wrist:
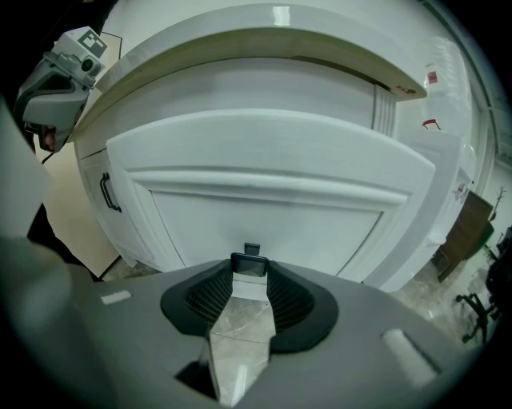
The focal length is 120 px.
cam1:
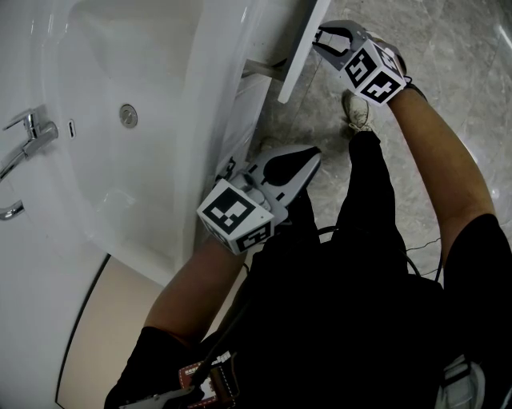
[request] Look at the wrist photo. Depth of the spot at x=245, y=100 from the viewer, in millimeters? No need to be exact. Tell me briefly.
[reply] Around 124mm.
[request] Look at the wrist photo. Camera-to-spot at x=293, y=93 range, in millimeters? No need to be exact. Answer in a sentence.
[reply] It's 113mm away.
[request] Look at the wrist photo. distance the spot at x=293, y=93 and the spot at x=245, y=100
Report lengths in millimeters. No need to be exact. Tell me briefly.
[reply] 60mm or so.
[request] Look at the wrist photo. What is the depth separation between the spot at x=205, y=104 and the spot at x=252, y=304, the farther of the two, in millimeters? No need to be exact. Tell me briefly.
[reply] 350mm, approximately.
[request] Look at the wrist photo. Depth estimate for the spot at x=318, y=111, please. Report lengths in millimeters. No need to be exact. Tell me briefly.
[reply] 119mm from the camera.
